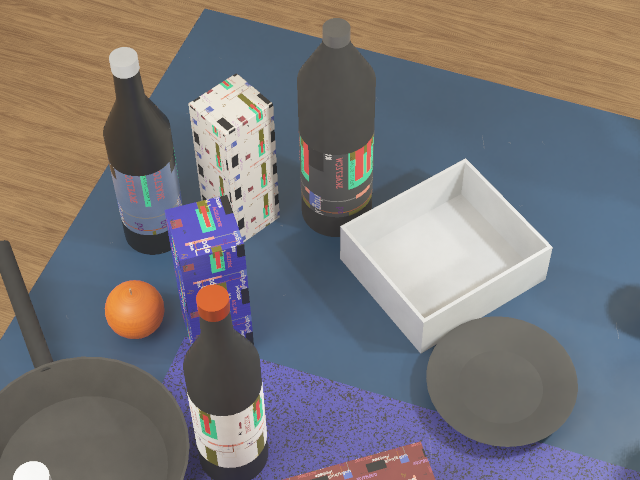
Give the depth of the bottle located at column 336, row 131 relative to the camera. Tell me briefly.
Close to 1.45 meters.
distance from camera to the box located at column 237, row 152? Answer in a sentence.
It's about 1.47 meters away.
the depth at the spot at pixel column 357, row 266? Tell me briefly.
Close to 1.54 meters.
